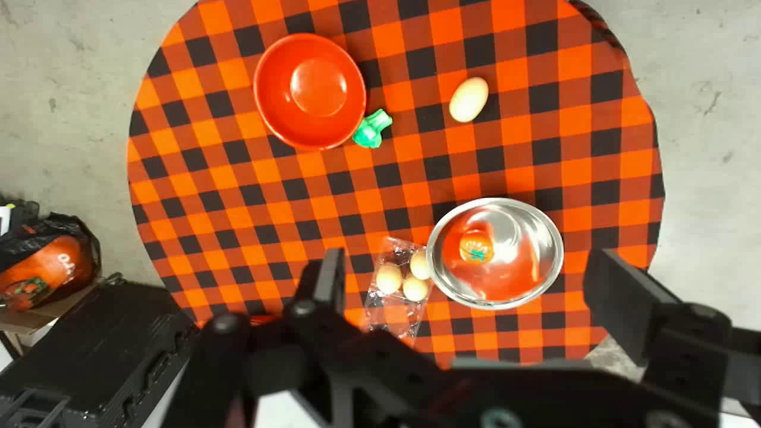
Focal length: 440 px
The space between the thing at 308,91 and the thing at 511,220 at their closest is 18.5 cm.
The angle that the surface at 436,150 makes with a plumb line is 90 degrees.
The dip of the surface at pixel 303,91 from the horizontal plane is 3 degrees.
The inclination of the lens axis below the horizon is 61 degrees.
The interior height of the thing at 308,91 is 5.2 cm.
